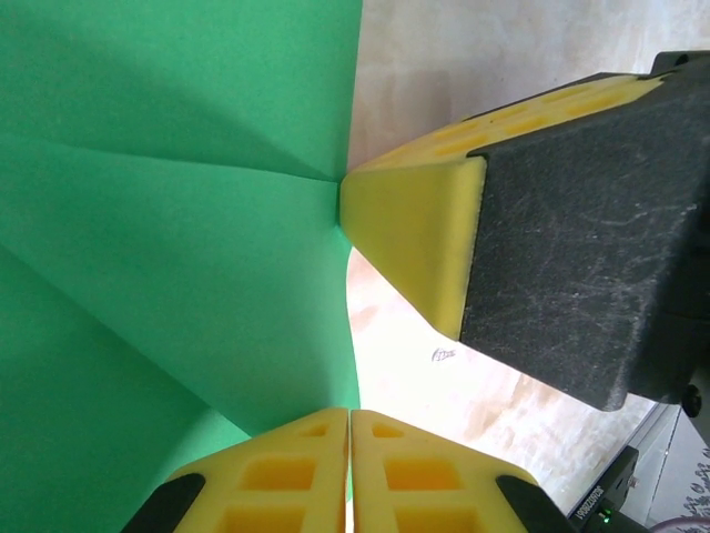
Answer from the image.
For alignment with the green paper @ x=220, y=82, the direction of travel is left.
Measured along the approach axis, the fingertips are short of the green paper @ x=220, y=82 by 1.8 centimetres.
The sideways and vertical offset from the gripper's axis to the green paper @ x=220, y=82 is 2.4 centimetres to the left and 6.8 centimetres up.
